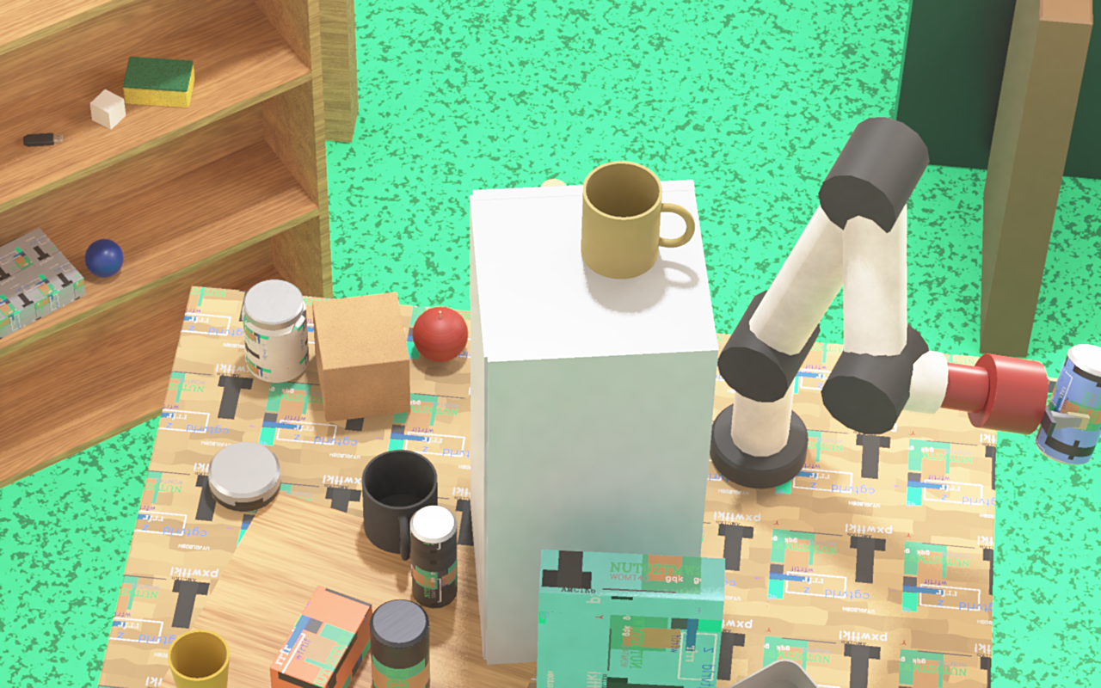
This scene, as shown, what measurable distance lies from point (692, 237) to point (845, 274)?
19.3cm

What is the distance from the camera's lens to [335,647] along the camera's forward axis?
3.667m

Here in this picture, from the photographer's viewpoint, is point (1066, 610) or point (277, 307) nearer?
point (277, 307)

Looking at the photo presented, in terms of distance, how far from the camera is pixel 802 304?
3672 mm

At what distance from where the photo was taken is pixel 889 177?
347.4 centimetres

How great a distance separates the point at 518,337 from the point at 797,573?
638 mm

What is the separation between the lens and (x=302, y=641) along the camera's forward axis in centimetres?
367.2

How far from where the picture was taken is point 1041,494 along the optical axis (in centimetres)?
494.4

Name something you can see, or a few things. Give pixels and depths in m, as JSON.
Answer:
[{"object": "jar", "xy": [275, 331], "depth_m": 3.936}, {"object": "can", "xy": [244, 476], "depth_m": 3.870}]

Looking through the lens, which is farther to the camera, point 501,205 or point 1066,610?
point 1066,610

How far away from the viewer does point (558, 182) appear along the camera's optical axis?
3.823 meters

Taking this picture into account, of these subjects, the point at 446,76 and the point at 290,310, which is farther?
the point at 446,76

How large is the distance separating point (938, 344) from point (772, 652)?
4.784 ft

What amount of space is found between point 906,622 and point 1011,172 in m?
1.208

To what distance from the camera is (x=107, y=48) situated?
4656 mm

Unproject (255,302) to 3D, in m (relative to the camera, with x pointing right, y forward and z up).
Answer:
(-0.354, 3.944, 0.050)

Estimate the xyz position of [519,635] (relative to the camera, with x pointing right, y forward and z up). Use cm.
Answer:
(-3.4, 370.5, -32.8)

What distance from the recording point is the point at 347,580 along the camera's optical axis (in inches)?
150.29
